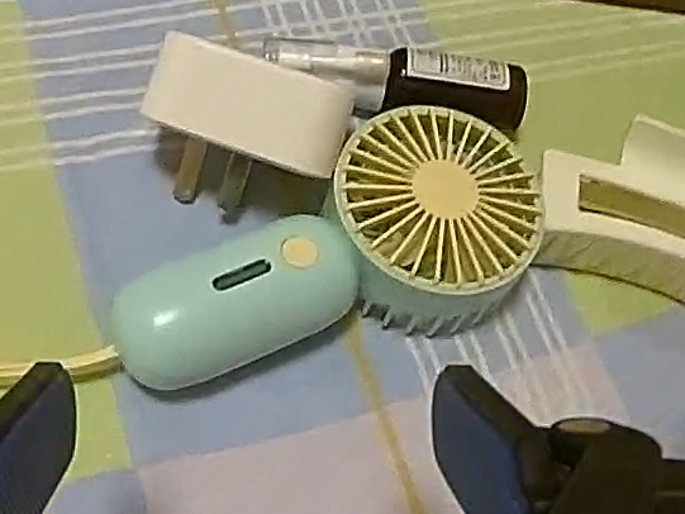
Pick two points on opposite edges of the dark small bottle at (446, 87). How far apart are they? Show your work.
True size ≈ 4.8 cm
Endpoints: (386, 76), (526, 102)
Size in the image = √((526 - 386)² + (102 - 76)²) = 142 px
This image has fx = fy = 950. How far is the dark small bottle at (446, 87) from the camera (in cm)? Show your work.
Depth = focal length · true size / size in the image = 950 · 4.8 / 142 = 32.1 cm
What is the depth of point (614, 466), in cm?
9.0
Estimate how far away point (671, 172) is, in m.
0.289
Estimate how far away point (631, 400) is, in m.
0.272
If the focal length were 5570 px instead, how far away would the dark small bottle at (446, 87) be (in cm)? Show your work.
Depth = focal length · true size / size in the image = 5570 · 4.8 / 142 = 188.3 cm
